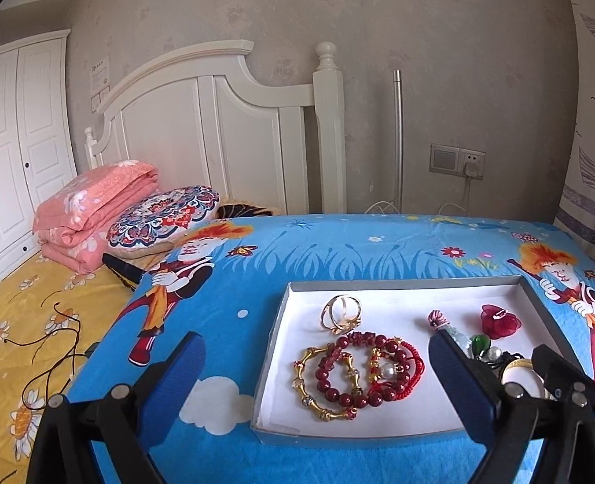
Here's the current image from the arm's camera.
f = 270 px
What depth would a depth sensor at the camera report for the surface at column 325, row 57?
approx. 64.3 centimetres
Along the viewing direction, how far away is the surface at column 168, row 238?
approx. 61.5 centimetres
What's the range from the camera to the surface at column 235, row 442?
approx. 16.5 centimetres
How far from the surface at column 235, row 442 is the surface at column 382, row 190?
approx. 79.2 centimetres
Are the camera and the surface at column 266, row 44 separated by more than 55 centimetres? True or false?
true
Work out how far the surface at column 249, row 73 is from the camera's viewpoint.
approx. 77.8 centimetres
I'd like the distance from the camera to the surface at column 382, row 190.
approx. 81.7 centimetres
